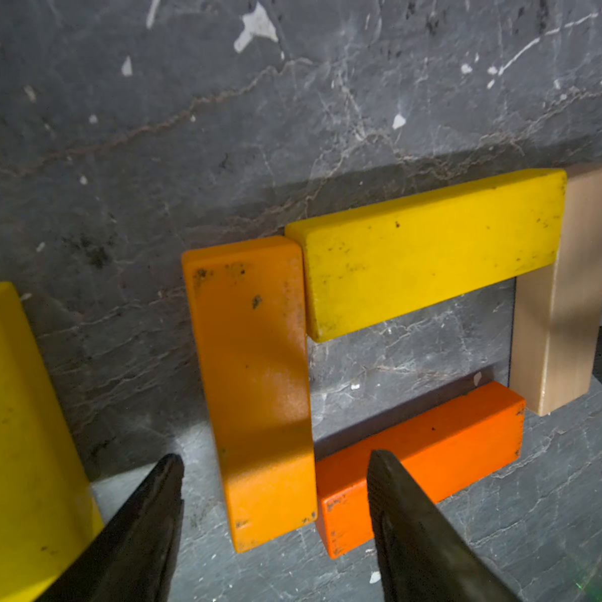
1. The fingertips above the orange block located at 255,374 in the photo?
no
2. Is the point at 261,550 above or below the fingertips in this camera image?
below
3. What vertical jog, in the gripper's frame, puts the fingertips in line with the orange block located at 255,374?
up by 3.0 centimetres
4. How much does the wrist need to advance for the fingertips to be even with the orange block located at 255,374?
about 0.6 centimetres
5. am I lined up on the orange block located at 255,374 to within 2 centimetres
no
